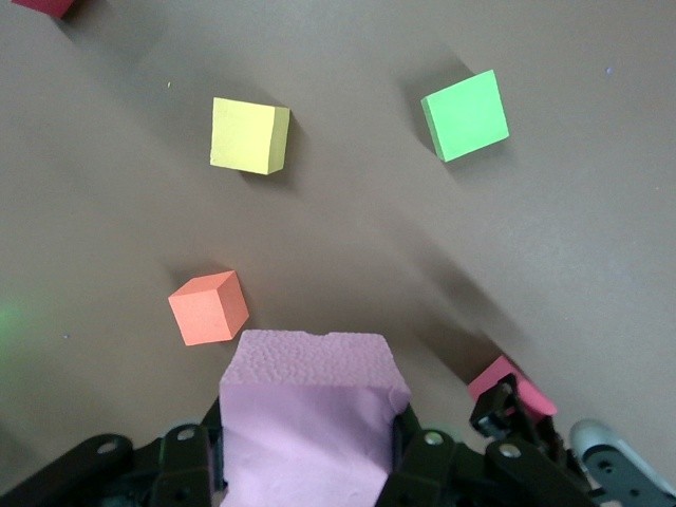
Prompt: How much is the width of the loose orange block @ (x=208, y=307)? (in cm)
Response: 8.0

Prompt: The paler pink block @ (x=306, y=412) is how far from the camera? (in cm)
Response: 12.6

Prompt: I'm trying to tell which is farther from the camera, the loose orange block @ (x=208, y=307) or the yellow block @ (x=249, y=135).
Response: loose orange block

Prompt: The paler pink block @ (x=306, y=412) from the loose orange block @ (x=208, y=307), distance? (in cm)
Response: 35.1

